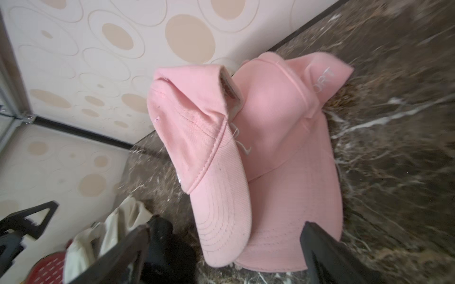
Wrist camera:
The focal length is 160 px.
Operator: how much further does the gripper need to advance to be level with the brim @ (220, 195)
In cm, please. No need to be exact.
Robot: 5 centimetres
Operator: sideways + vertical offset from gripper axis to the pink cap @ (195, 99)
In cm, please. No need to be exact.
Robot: 3 centimetres left, then 5 centimetres up
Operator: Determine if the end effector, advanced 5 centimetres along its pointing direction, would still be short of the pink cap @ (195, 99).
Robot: yes
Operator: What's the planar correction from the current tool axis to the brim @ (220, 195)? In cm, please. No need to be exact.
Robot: 1 centimetre left, then 3 centimetres down
